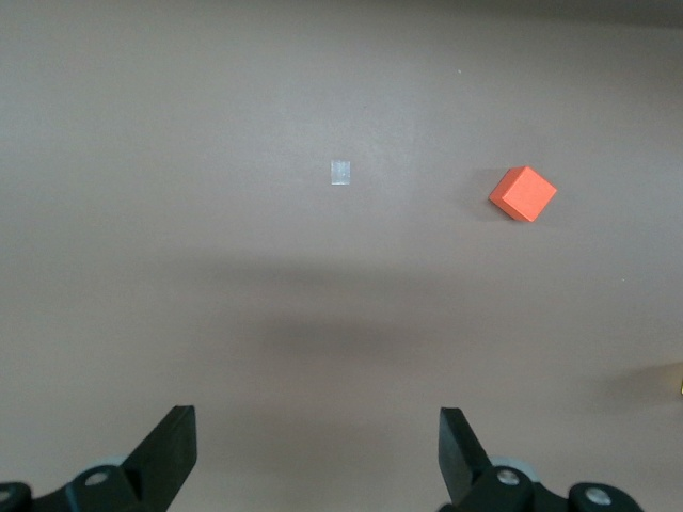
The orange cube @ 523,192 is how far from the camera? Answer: about 19.5in
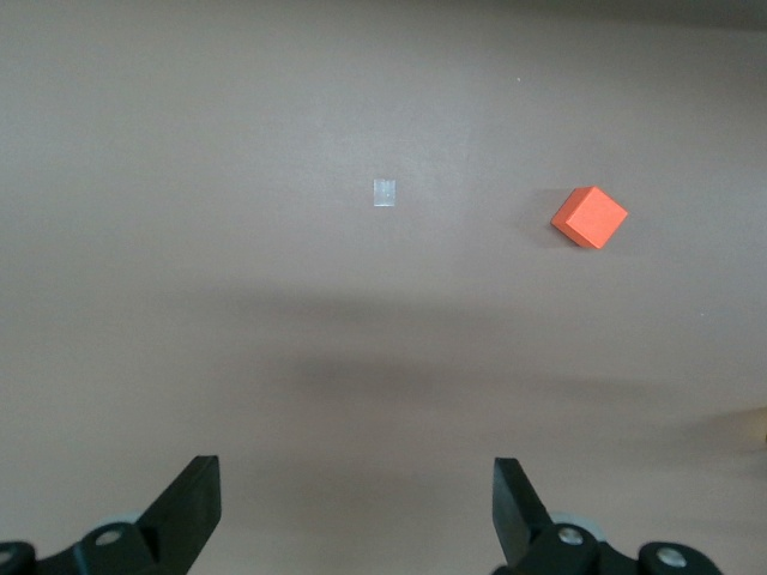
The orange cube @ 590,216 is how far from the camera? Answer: about 19.5in
